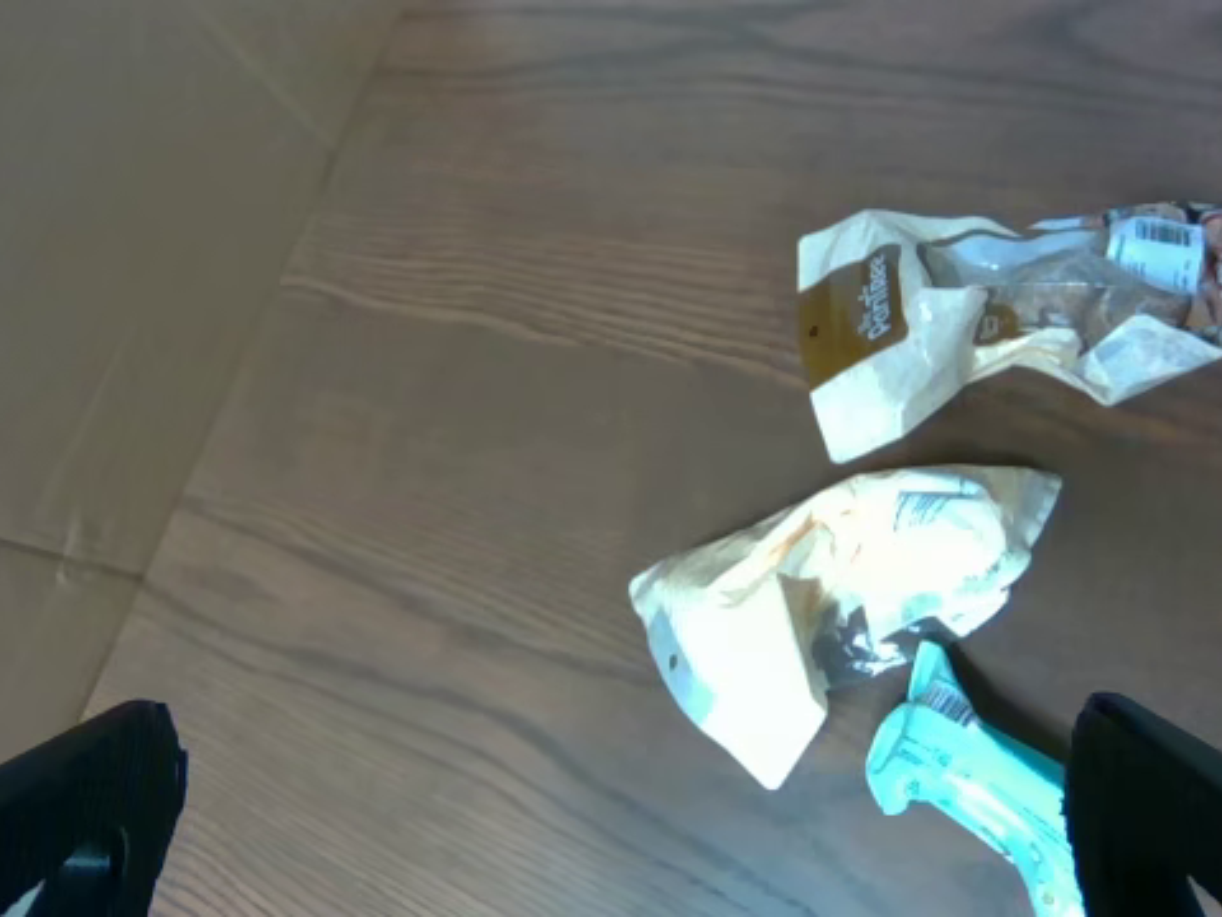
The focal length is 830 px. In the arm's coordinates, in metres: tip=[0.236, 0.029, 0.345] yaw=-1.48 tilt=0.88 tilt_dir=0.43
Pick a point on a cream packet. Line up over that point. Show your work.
Cream packet: at (1111, 296)
Where the gripper would land: (833, 764)
Error right in the picture: about 0.147 m
Error up in the picture: about 0.203 m
Picture right, in the arm's axes = (cos(yaw), sin(yaw)) = (cos(-1.48), sin(-1.48)) = (0.091, -0.996)
Picture up, in the arm's axes = (-sin(yaw), cos(yaw)) = (0.996, 0.091)
Move = error right * picture right + error up * picture up = 0.147 * (0.091, -0.996) + 0.203 * (0.996, 0.091) = (0.216, -0.128) m
Target = tip + move = (0.236, 0.029) + (0.216, -0.128) = (0.452, -0.099) m
Distance to move = sqrt(0.216^2 + (-0.128)^2) = 0.251 m
Lined up already (within 0.02 m)? 0.251 >= 0.02, so no
